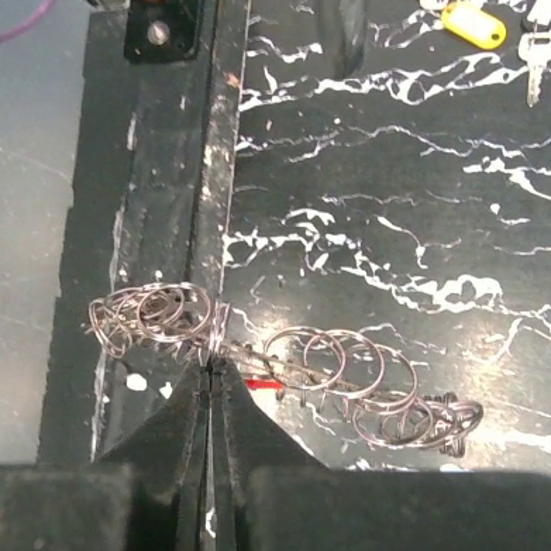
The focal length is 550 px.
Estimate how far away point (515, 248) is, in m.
0.378
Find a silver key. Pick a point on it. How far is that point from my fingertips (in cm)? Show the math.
Where the fingertips would meet: pixel (212, 372), depth ≈ 14.9 cm
Silver key: pixel (537, 47), depth ≈ 38.8 cm
Forward = object depth - fingertip depth = 38.8 - 14.9 = 23.9 cm
Right of the fingertips ≈ 22.9 cm
Down from the fingertips ≈ -19.8 cm
Straight-line distance = √(forward² + right² + down²) = √(23.9² + 22.9² + (-19.8)²) = 38.6 cm
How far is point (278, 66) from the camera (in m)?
0.450
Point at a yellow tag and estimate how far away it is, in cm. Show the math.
Position in the image: (465, 19)
Opposite edges: (445, 8), (504, 42)
Size in the image = √((504 - 445)² + (42 - 8)²) = 68 px
True size ≈ 5.0 cm
Distance from the camera = focal length × true size / size in the image = 550 × 5.0 / 68 = 40.4 cm
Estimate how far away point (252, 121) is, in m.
0.451
